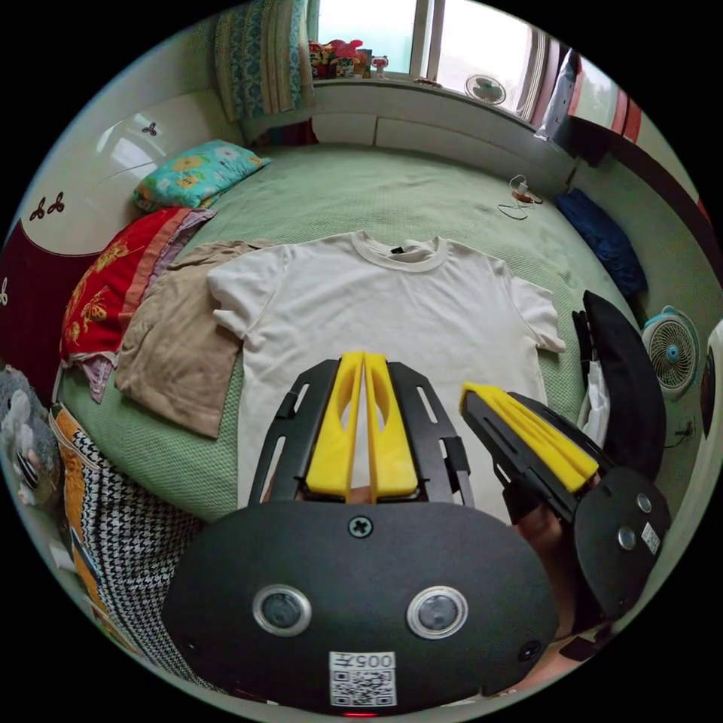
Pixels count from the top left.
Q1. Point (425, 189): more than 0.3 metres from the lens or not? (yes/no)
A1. Yes.

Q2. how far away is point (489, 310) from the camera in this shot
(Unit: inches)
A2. About 14.5 inches.

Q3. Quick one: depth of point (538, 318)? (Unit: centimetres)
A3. About 36.1 centimetres.

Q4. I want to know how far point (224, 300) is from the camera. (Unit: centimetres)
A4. Roughly 31.5 centimetres from the viewpoint.

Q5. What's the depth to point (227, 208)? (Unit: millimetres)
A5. Roughly 525 millimetres.

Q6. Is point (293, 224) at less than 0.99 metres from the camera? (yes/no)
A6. Yes.

